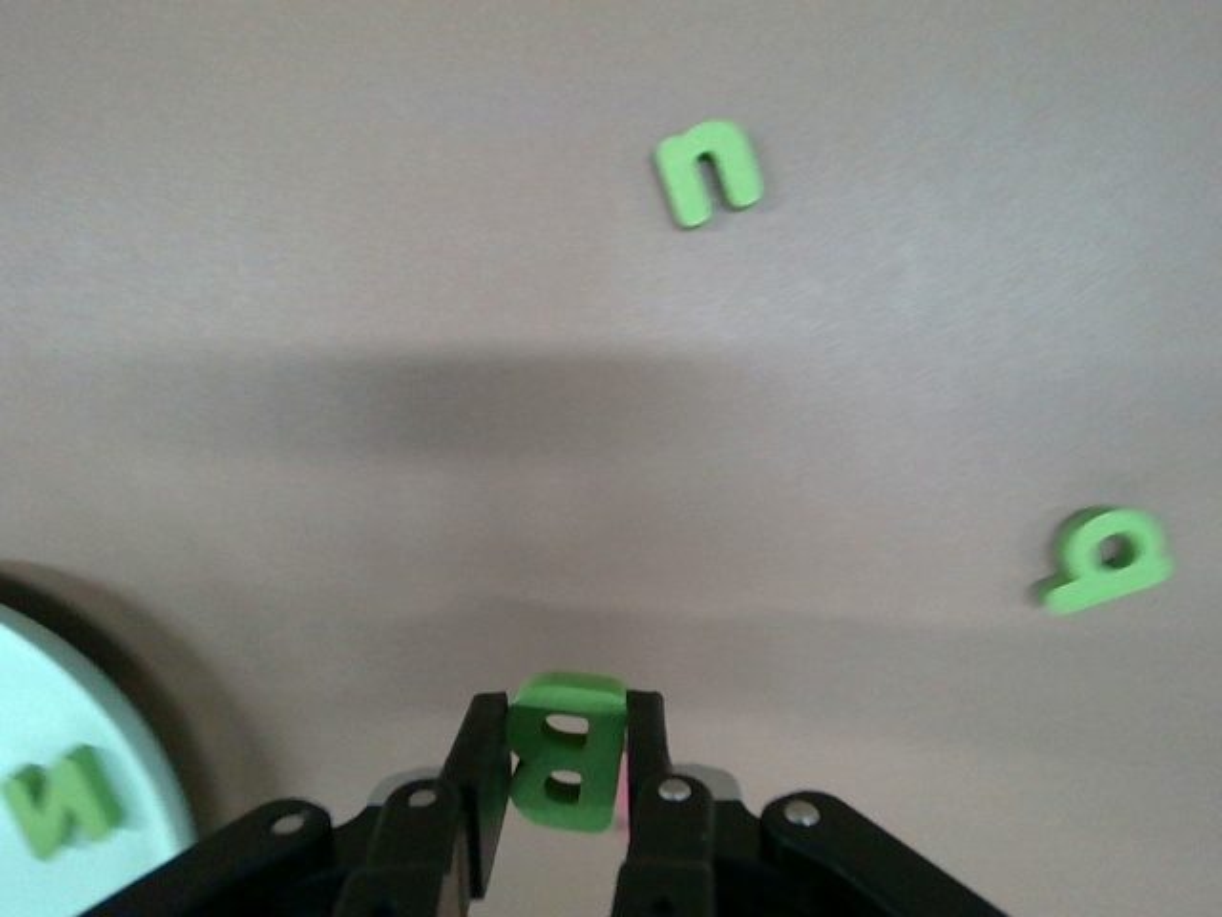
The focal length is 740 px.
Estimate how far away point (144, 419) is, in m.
0.230
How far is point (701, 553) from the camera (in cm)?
21.9
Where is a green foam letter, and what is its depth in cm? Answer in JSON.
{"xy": [579, 803], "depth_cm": 14.6}
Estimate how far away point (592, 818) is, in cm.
14.6
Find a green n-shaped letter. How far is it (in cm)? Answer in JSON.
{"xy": [718, 142], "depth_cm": 19.4}
